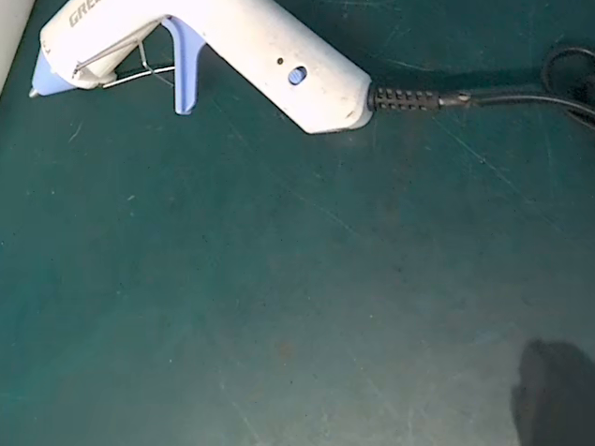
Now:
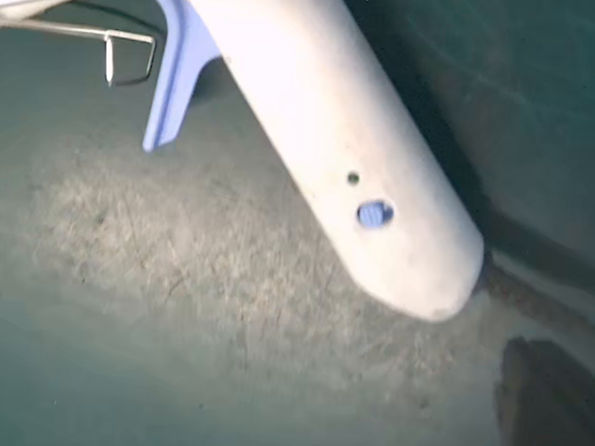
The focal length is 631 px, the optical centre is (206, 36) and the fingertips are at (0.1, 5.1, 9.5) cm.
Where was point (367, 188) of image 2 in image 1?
[289, 62]
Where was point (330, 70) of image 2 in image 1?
[249, 11]
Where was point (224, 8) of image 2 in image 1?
[193, 5]
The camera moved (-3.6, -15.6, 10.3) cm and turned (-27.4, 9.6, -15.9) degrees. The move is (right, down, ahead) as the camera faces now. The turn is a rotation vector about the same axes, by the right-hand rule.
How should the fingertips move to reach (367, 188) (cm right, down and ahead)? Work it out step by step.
Same point in image 1: (289, 62)
Lens distortion: small
Corrected for the turn = (289, 62) rotated by (27.4, -9.6, 15.9) degrees = (219, -245)
Disparity in y = -245 - 188 = -433 px
Pixels from centre = -245 - 36 = -281 px
Depth = (focal length * move down - pixels from centre * move ahead) / disparity = (631 * (-15.6) - (-281) * 10.3) / (-433) = (-9843.6 - (-2894.3)) / (-433) = -6949.3 / (-433) = 16.0 cm
Right of the camera: about 4.1 cm
Down from the camera: about 3.6 cm
Offset = (right, down, depth) - fingertips = (4.1, 3.6, 16.0) - (0.1, 5.1, 9.5) = (4.0, -1.5, 6.5) cm
Between the fingers? no
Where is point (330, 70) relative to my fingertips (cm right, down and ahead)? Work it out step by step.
Same point in image 1: (249, 11)
Lens distortion: small
Corrected for the turn = (249, 11) rotated by (27.4, -9.6, 15.9) degrees = (194, -320)
Disparity in y = -320 - 70 = -390 px
Pixels from centre = -320 - 36 = -356 px
Depth = (focal length * move down - pixels from centre * move ahead) / disparity = (631 * (-15.6) - (-356) * 10.3) / (-390) = (-9843.6 - (-3666.8)) / (-390) = -6176.8 / (-390) = 15.8 cm
Right of the camera = (x - centre x) * depth / focal length = (330 - 206) * 15.8 / 631 = 3.1 cm
Down from the camera = (y - centre y) * depth / focal length = (70 - 36) * 15.8 / 631 = 0.9 cm
Offset = (right, down, depth) - fingertips = (3.1, 0.9, 15.8) - (0.1, 5.1, 9.5) = (3.0, -4.2, 6.3) cm
Between the fingers? no
